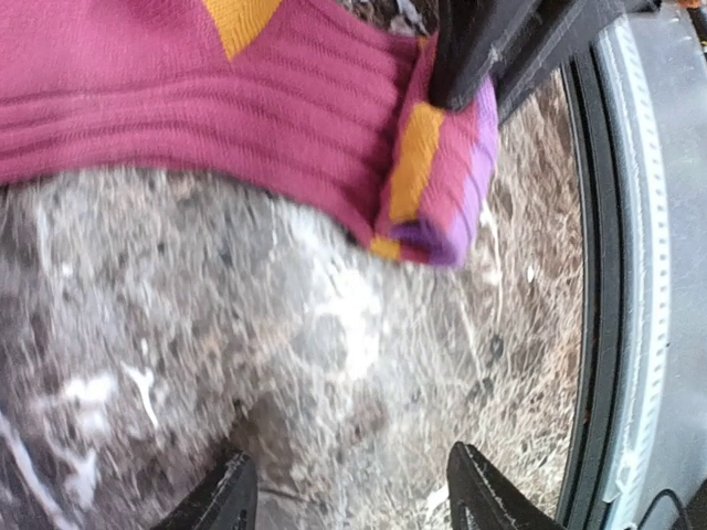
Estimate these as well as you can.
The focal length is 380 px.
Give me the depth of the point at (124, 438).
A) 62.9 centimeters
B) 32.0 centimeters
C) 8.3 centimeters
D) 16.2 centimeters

C

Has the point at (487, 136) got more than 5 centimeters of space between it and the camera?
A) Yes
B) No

A

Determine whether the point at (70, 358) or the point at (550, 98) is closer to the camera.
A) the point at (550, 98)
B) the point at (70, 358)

B

